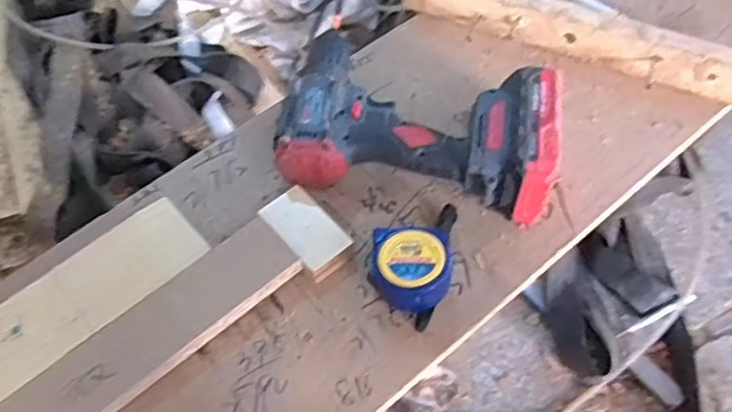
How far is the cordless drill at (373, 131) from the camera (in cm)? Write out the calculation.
Endpoints: (283, 103), (561, 152)
Actual size ~ 24.0 cm
Size in pixels = sqrt((561 - 283)**2 + (152 - 103)**2) = 282 px
Focal length ~ 650 px
Distance from the camera = focal length * actual size / size in pixels = 650 * 24.0 / 282 = 55.3 cm
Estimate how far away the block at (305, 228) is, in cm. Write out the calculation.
Endpoints: (278, 196), (338, 264)
Actual size ~ 7.5 cm
Size in pixels = sqrt((338 - 278)**2 + (264 - 196)**2) = 91 px
Distance from the camera = focal length * actual size / size in pixels = 650 * 7.5 / 91 = 53.6 cm
